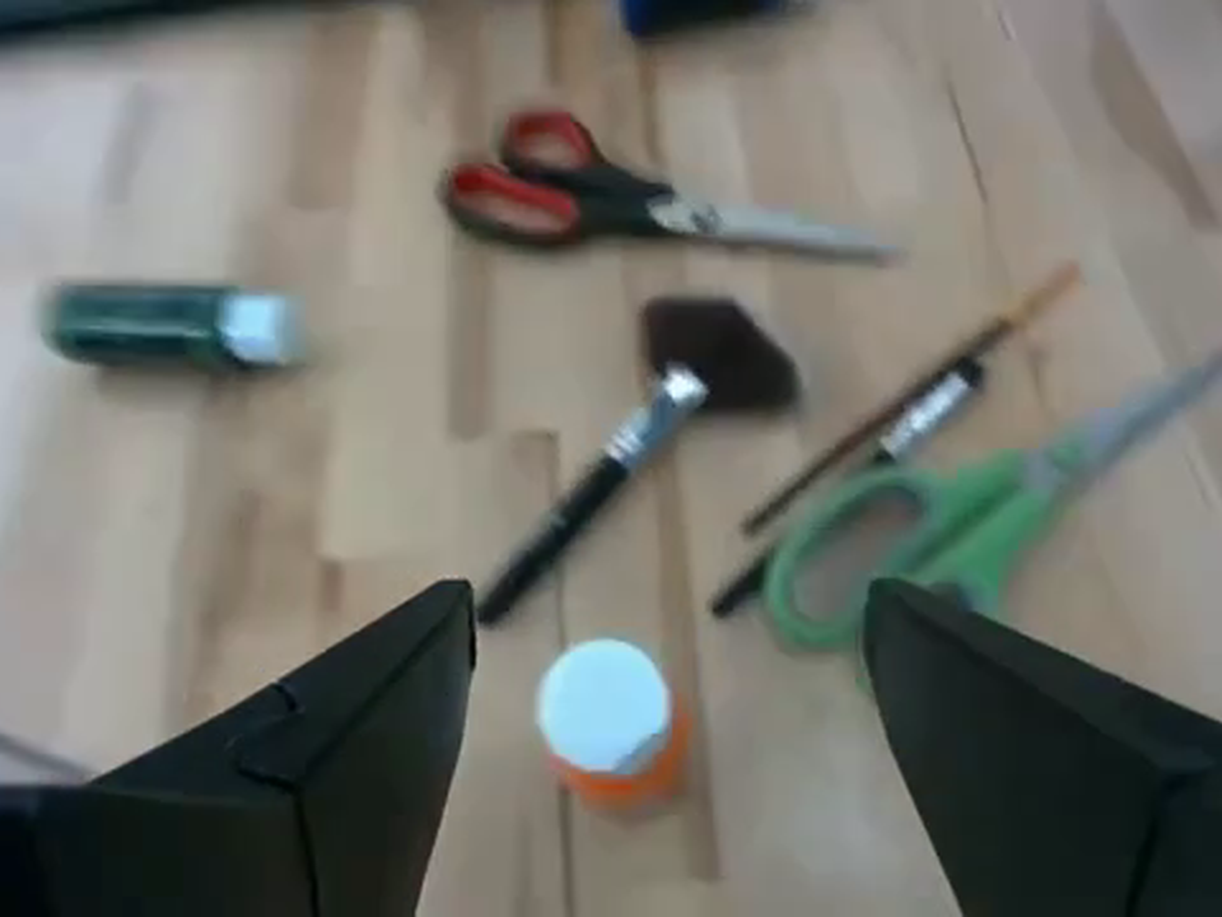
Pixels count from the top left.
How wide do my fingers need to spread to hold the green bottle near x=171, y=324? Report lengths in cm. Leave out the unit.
3.1
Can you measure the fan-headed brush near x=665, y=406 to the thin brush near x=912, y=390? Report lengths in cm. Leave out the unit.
8.9
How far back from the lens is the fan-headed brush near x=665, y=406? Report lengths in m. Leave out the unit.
0.296
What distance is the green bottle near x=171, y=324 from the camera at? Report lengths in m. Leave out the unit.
0.312
